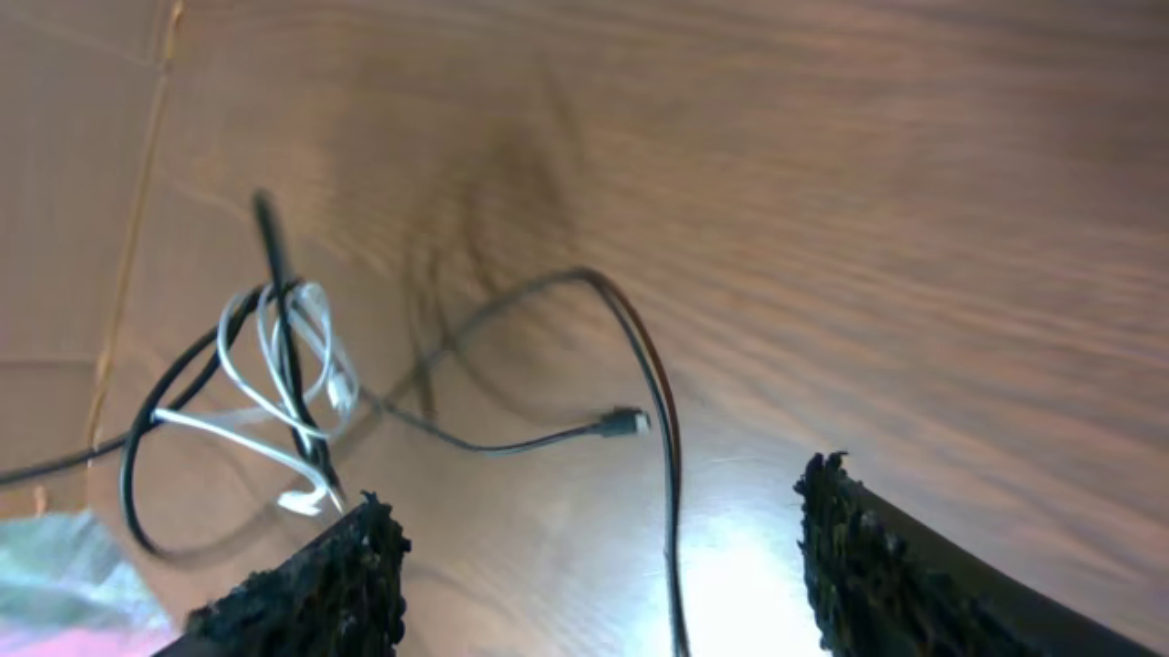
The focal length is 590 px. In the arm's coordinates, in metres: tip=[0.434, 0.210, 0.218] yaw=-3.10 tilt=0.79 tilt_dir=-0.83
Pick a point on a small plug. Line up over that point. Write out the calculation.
Small plug: at (627, 420)
Going straight down, the gripper lands at: (835, 459)
Gap right in the image ≈ -0.112 m
Gap up in the image ≈ 0.016 m
Image right, in the arm's axes = (cos(yaw), sin(yaw)) = (cos(-3.10), sin(-3.10)) = (-0.999, -0.042)
Image up, in the arm's axes = (-sin(yaw), cos(yaw)) = (0.042, -0.999)
Move = gap right × image right + gap up × image up = -0.112 × (-0.999, -0.042) + 0.016 × (0.042, -0.999) = (0.113, -0.011) m
Target = tip + move = (0.434, 0.210) + (0.113, -0.011) = (0.547, 0.199) m
Distance to move = √(0.113² + (-0.011)²) = 0.114 m
Lined up before the move (within 0.02 m)? 0.114 ≥ 0.02, so no
